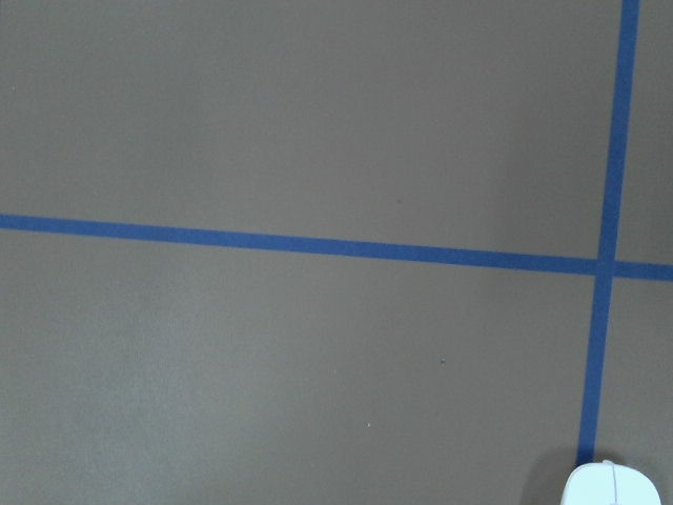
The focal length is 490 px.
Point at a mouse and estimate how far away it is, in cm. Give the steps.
Location: (606, 483)
Edges: (567, 482), (651, 482)
Span in pixels = 651 - 567 = 84 px
Physical span ~ 4.9 cm
Depth = focal length * physical span / span in pixels = 490 * 4.9 / 84 = 28.6 cm
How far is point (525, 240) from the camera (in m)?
0.298
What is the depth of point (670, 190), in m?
0.289
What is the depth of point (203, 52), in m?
0.310
